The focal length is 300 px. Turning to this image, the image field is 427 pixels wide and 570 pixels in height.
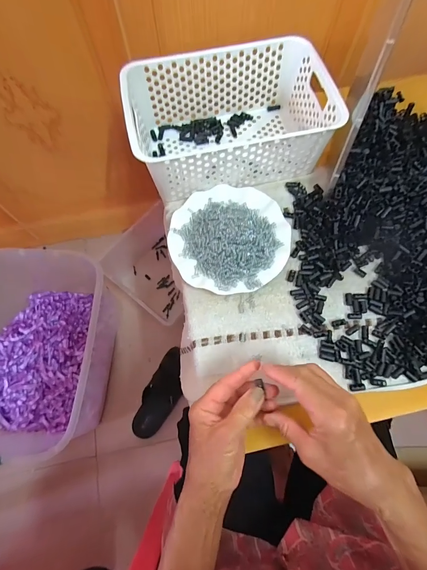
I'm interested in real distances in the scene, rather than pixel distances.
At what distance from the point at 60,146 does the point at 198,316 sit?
1.866ft

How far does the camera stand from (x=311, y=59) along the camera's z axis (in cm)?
46.9

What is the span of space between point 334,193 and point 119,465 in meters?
0.860

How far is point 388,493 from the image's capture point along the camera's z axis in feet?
0.840

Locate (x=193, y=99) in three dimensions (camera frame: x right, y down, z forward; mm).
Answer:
(-35, -331, 530)

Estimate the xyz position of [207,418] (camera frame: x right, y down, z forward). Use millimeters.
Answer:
(-7, 143, 319)

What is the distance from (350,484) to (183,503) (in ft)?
0.537

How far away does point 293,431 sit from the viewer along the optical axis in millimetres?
298

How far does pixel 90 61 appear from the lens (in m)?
0.539

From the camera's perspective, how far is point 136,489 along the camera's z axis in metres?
0.811

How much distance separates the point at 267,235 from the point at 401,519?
0.345 meters

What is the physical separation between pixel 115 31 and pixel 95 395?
2.685 ft

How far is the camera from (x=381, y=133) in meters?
0.455

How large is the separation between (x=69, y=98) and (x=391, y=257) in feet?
2.184

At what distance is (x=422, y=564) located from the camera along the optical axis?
257mm

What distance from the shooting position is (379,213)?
1.458ft

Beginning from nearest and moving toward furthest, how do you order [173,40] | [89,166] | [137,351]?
[173,40] < [89,166] < [137,351]

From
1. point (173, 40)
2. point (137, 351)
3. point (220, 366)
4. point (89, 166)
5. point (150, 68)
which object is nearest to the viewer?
point (220, 366)

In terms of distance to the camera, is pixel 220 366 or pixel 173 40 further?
pixel 173 40

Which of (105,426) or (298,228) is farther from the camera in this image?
(105,426)

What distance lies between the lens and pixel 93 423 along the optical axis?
32.57 inches

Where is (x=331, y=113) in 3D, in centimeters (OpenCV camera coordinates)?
(17.7, -25.6, 44.4)
